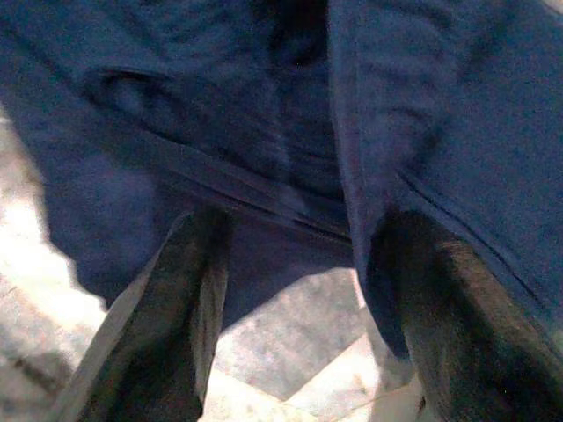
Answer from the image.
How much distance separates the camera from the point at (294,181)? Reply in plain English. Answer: Relative to the camera, the point at (294,181) sits at a depth of 11.1 centimeters.
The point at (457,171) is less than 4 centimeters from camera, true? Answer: no
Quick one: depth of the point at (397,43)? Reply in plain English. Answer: The point at (397,43) sits 9.1 centimeters from the camera.
